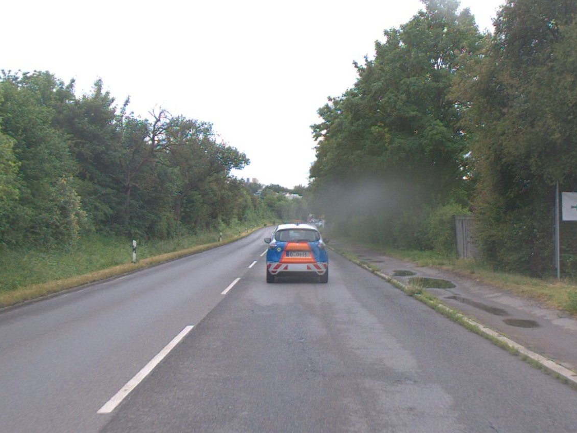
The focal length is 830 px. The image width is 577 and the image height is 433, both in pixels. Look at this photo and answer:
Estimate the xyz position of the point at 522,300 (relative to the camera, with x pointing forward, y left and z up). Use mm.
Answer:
(16524, -4709, -1606)

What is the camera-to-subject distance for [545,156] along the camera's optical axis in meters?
20.5

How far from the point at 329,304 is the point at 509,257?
25.4 ft

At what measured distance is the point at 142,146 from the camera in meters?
49.1

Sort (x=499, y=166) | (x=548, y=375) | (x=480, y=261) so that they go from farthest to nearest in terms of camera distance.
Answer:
(x=480, y=261) → (x=499, y=166) → (x=548, y=375)

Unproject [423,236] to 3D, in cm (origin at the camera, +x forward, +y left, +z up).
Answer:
(3962, -649, -91)

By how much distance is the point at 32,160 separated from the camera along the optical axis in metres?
31.0

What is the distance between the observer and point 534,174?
2058 centimetres

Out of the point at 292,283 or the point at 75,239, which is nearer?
the point at 292,283

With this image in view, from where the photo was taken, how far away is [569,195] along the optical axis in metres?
20.8

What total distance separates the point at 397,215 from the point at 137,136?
1763 cm

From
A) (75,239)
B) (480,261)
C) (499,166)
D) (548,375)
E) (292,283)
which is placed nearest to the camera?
(548,375)

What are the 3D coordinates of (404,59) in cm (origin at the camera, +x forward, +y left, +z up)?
(4763, -667, 859)

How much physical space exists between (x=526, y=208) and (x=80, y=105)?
1253 inches

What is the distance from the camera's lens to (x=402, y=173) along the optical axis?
48073mm

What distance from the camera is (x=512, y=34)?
21.0 metres

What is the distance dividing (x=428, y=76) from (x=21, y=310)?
32351mm

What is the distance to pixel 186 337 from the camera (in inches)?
472

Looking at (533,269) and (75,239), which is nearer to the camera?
(533,269)

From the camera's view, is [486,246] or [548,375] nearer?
[548,375]

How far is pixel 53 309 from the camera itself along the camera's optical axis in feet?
58.7

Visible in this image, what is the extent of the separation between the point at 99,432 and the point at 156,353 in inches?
160

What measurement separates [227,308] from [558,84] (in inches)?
377
